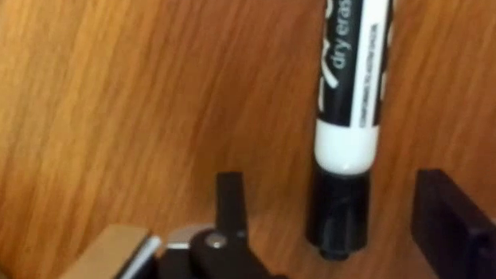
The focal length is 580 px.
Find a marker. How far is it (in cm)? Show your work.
Location: (357, 28)
Endpoints: (322, 51), (387, 58)
Size in pixels = sqrt((387 - 322)^2 + (58 - 51)^2) = 65 px
True size: about 1.7 cm
Depth = focal length * true size / size in pixels = 580 * 1.7 / 65 = 15.2 cm
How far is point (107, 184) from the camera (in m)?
0.170
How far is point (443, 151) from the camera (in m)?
0.174
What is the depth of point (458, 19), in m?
0.162
